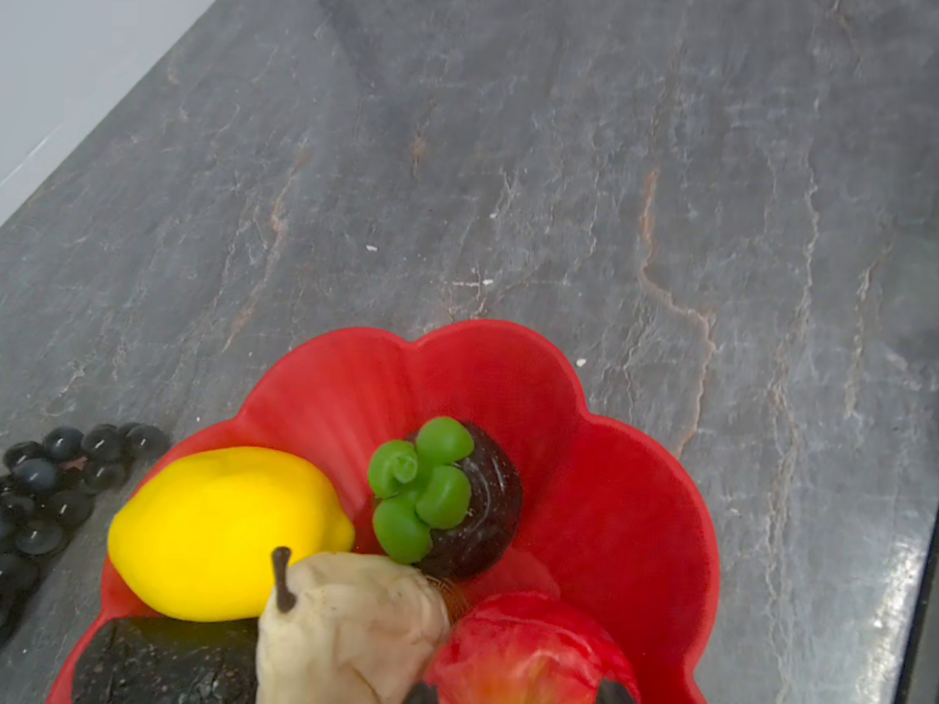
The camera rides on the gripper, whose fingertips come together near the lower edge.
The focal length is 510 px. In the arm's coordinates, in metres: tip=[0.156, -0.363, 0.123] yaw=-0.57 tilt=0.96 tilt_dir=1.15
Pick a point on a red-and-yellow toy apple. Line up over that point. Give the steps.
Red-and-yellow toy apple: at (527, 644)
Where the gripper would land: (549, 695)
Gap right in the image ≈ -0.006 m
Gap up in the image ≈ 0.011 m
Image right, in the arm's axes = (cos(yaw), sin(yaw)) = (cos(-0.57), sin(-0.57)) = (0.842, -0.540)
Image up, in the arm's axes = (-sin(yaw), cos(yaw)) = (0.540, 0.842)
Move = gap right · image right + gap up · image up = -0.006 · (0.842, -0.540) + 0.011 · (0.540, 0.842) = (0.001, 0.013) m
Goal = tip + move = (0.156, -0.363) + (0.001, 0.013) = (0.157, -0.350) m
Distance to move = √(0.001² + 0.013²) = 0.013 m
Lined up before the move (within 0.02 m)? 0.013 < 0.02, so yes
